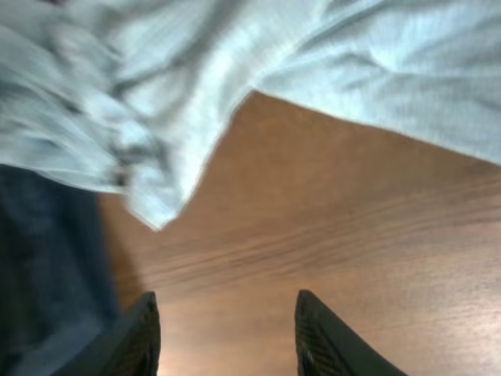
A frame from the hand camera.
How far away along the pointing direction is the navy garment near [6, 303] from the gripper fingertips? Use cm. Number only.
10.3
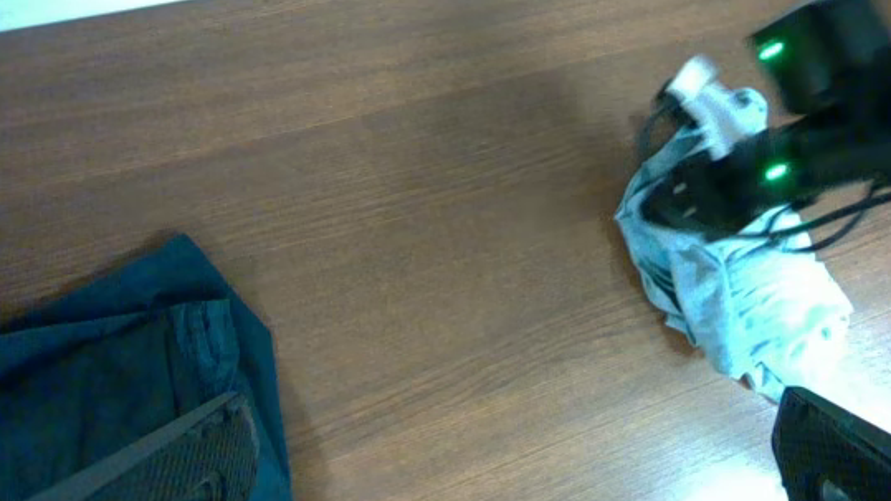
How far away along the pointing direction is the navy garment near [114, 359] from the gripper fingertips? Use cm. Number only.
22.8
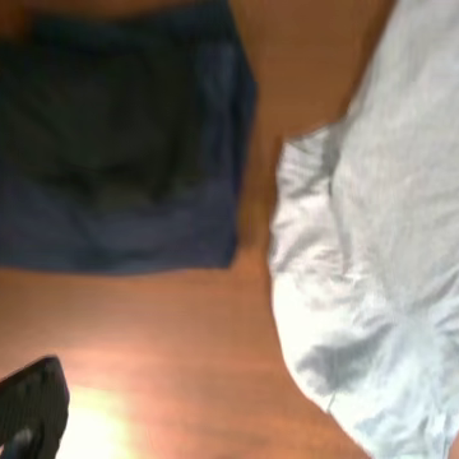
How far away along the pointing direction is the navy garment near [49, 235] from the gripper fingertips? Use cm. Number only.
29.8
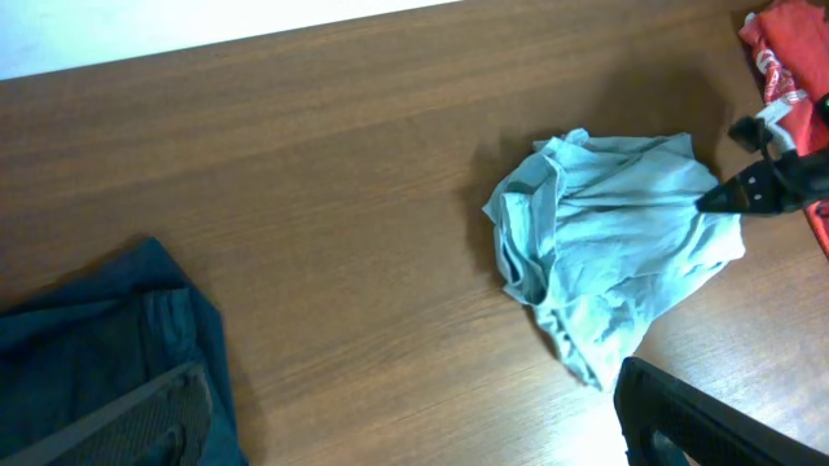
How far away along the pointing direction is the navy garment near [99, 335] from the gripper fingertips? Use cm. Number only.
22.8
